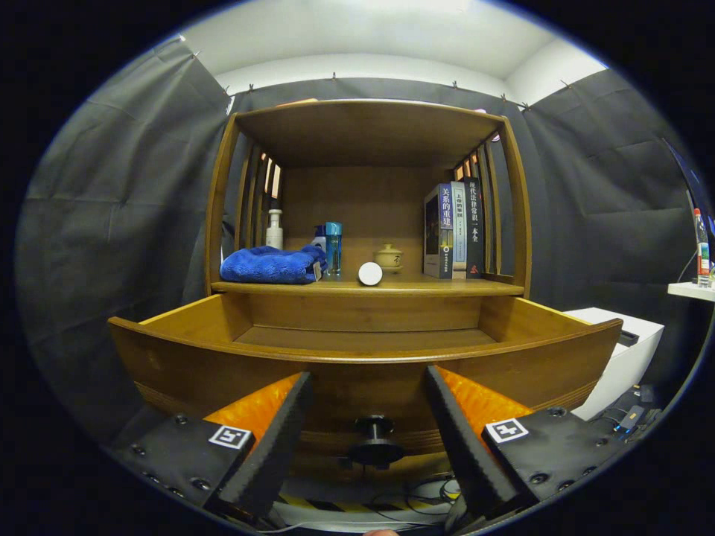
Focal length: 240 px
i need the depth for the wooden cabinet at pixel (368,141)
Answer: 55.4 cm
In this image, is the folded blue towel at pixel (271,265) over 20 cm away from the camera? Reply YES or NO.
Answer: YES
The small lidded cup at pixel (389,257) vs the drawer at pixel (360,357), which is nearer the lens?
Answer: the drawer
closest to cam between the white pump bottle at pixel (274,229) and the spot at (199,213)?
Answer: the white pump bottle at pixel (274,229)
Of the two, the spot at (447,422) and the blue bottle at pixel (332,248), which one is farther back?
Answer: the blue bottle at pixel (332,248)
